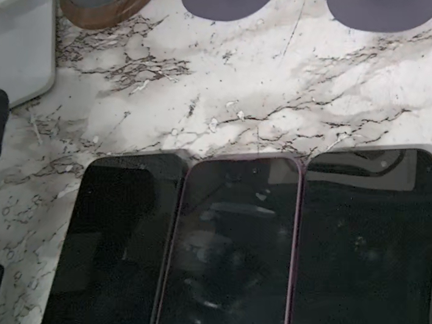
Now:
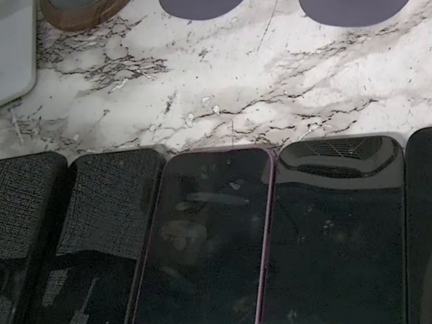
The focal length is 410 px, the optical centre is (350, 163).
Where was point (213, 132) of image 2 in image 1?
[237, 139]
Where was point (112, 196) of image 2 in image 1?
[133, 202]
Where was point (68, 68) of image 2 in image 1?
[88, 67]
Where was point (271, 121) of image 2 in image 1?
[298, 128]
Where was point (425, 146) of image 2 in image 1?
out of view
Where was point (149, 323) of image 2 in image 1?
out of view
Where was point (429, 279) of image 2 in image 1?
out of view
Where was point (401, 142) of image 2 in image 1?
out of view
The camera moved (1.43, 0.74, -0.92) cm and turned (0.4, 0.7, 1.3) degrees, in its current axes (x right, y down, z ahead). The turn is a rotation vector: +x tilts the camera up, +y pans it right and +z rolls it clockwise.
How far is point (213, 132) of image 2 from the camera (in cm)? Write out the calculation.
Match in image 1: (237, 139)
Lens distortion: small
With the camera's turn undone = (237, 139) rotated by (-0.4, -0.7, -1.3) degrees = (231, 144)
Parallax in x = 231 - 213 = 18 px
Pixels from centre = 231 - 350 = -119 px
Depth = (focal length * move right - pixels from centre * move ahead) / parallax = (410 * 1.43 - (-119) * (-0.92)) / 18 = (586.3 - 109.48) / 18 = 476.82 / 18 = 26.5 cm
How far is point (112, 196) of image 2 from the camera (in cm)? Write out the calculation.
Match in image 1: (133, 202)
Lens distortion: small
With the camera's turn undone = (133, 202) rotated by (-0.4, -0.7, -1.3) degrees = (127, 210)
Parallax in x = 127 - 112 = 15 px
Pixels from centre = 127 - 350 = -223 px
Depth = (focal length * move right - pixels from centre * move ahead) / parallax = (410 * 1.43 - (-223) * (-0.92)) / 15 = (586.3 - 205.16) / 15 = 381.14 / 15 = 25.4 cm
